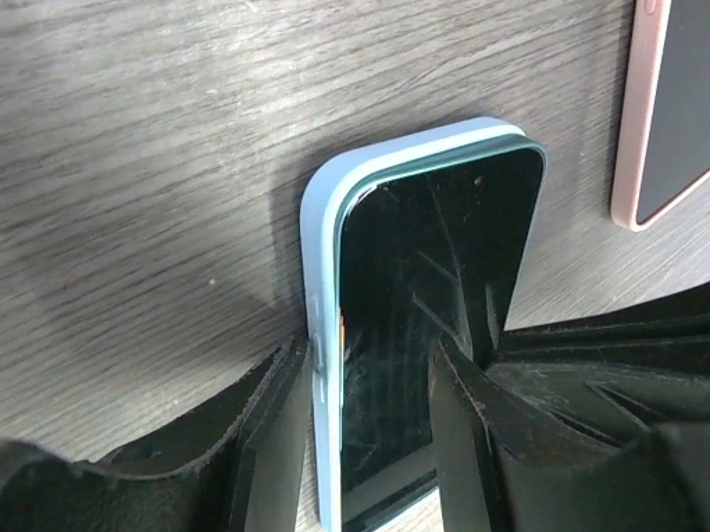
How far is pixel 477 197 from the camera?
0.482 ft

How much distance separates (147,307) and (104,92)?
4.5cm

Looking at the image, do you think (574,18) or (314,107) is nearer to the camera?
(314,107)

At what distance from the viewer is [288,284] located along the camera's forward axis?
141mm

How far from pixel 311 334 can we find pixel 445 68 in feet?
0.26

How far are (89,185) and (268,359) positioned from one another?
0.05 metres

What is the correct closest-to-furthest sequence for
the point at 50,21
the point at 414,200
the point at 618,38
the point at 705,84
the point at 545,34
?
the point at 50,21 → the point at 414,200 → the point at 545,34 → the point at 618,38 → the point at 705,84

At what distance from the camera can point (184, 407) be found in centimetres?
13.7

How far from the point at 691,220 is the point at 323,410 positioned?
0.26m

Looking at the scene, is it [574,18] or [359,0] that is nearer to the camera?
[359,0]

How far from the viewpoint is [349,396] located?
15.8 centimetres

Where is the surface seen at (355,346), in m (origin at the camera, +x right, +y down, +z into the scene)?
(0.000, 0.022, 0.149)

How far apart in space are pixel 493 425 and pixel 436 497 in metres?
0.19

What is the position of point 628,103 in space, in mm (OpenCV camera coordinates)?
(101, -60, 197)

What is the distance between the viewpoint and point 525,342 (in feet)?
0.61

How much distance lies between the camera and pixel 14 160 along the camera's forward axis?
93mm

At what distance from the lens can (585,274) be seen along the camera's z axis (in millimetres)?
246

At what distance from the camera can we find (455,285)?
160 mm

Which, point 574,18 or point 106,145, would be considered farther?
point 574,18

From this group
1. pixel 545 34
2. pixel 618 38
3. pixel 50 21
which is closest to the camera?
pixel 50 21

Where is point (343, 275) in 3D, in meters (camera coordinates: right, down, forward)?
(-0.003, 0.002, 0.134)

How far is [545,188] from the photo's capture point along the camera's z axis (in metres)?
0.20

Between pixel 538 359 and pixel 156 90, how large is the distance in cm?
13.8
